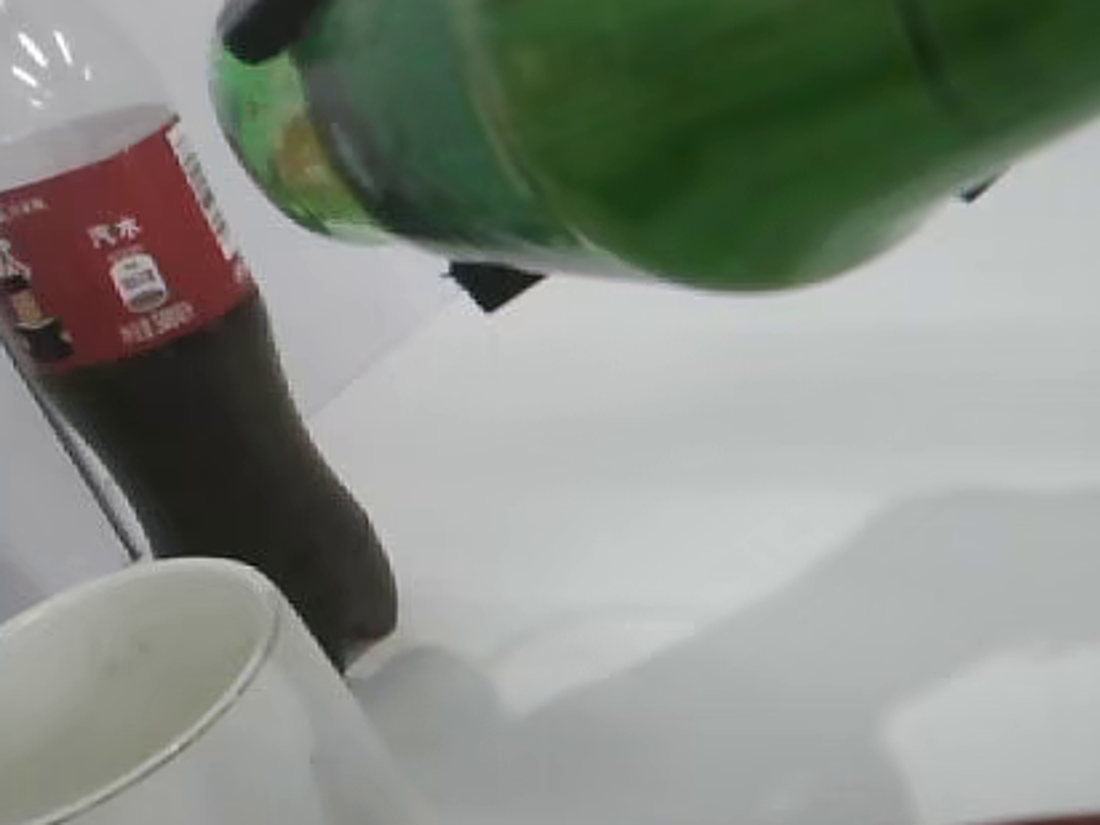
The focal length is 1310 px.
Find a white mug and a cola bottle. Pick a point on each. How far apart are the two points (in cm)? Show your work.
White mug: pixel (140, 796), depth ~ 23.0 cm
Cola bottle: pixel (44, 148), depth ~ 31.7 cm
Gap in the image plane ~ 15.4 cm
Depth gap = 31.7 - 23.0 = 8.7 cm
Total distance = sqrt(gap in the image plane**2 + depth gap**2) = sqrt(15.4**2 + 8.7**2) = 17.7 cm
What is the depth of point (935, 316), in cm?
49.7
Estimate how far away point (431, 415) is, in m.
0.54
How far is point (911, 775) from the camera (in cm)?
30.3
